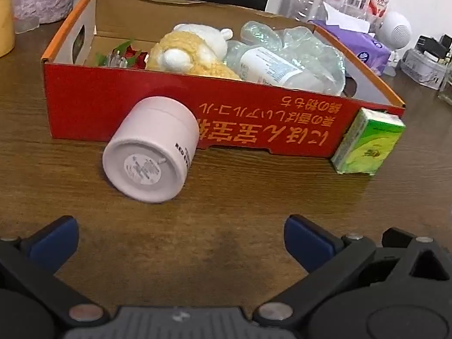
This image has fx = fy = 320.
Which half of the photo should I crop off to keep the pink jar, left or right?
right
If the goal is to get the pink jar nearer the photo's vertical midline, should I tap its right or left side?
left
